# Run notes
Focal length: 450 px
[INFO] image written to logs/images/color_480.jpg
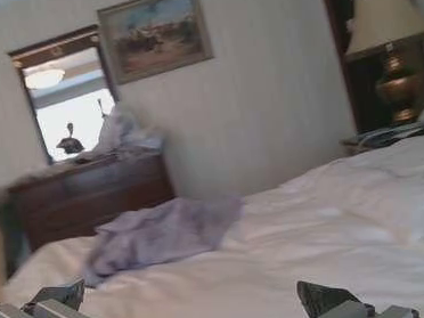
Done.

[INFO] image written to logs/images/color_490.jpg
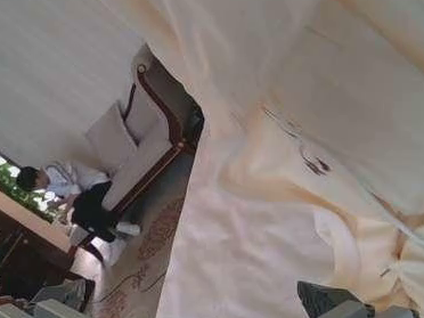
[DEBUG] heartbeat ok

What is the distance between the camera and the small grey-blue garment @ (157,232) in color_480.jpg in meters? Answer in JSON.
{"value_m": 1.22}
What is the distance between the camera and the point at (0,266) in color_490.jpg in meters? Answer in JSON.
{"value_m": 3.37}
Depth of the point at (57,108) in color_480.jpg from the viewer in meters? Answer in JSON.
{"value_m": 3.55}
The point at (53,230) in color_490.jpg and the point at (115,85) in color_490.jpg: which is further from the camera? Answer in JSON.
{"value": "point at (53,230) in color_490.jpg"}
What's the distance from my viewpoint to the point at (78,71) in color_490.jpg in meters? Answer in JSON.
{"value_m": 4.00}
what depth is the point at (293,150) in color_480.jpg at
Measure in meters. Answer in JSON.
{"value_m": 3.80}
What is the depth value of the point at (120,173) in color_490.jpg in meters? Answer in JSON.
{"value_m": 3.84}
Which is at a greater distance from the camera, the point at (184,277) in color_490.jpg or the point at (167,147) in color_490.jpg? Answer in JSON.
{"value": "point at (167,147) in color_490.jpg"}
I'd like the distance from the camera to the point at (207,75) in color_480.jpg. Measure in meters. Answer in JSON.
{"value_m": 3.70}
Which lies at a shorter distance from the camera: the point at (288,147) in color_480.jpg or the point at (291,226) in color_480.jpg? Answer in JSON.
{"value": "point at (291,226) in color_480.jpg"}
